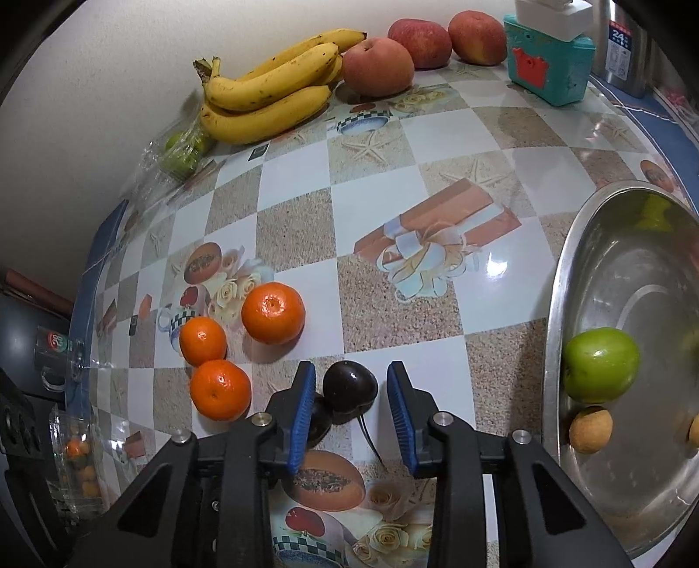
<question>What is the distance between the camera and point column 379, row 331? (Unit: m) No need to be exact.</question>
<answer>0.15 metres</answer>
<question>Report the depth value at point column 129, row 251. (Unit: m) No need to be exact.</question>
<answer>0.29 metres</answer>
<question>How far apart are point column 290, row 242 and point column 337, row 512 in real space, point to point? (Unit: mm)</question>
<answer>181 millimetres</answer>
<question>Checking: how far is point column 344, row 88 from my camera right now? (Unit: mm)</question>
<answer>243 millimetres</answer>
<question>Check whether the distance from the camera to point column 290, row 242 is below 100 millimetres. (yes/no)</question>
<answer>no</answer>
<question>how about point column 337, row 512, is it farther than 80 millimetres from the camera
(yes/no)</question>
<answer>yes</answer>
